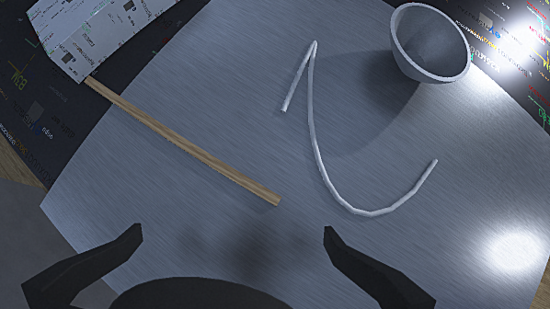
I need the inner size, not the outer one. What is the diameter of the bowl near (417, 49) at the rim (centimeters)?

about 7.9 cm

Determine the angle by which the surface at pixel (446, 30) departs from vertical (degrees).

about 21°

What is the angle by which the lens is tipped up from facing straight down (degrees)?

about 14°

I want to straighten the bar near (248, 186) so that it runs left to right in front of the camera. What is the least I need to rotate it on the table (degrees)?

about 30°

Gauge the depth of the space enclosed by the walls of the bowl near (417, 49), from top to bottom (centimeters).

about 4.4 cm

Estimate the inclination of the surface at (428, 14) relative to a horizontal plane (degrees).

about 72°

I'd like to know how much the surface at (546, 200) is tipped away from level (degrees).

about 0°

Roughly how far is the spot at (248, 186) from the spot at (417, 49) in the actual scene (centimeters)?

about 21.8 cm

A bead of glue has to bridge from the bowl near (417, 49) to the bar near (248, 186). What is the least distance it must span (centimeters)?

about 15.0 cm

